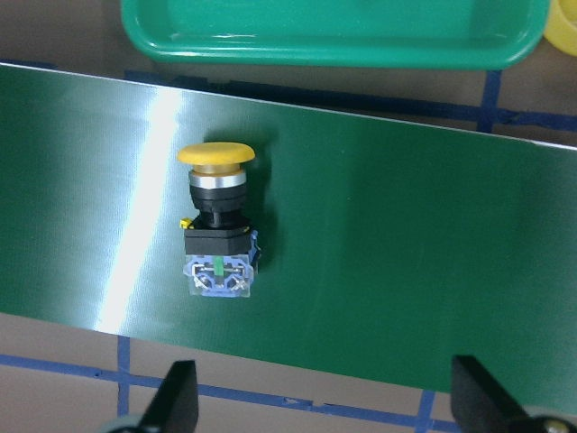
Relative to the camera, the spot at pixel (125, 74) is deeper than the spot at pixel (292, 296) by 4.8 centimeters.
The distance between the lens and the spot at pixel (230, 131) is 22.8 centimeters.
Of the spot at pixel (436, 107) and the spot at pixel (302, 283), the more remote from the camera is the spot at pixel (436, 107).
From the spot at pixel (395, 138) to the spot at pixel (436, 107) it is 7.9 centimeters.
For the spot at pixel (84, 382) versus the spot at pixel (395, 138), the deeper object is the spot at pixel (84, 382).
distance from the spot at pixel (125, 74) to the spot at pixel (302, 283) is roughly 19.0 centimeters
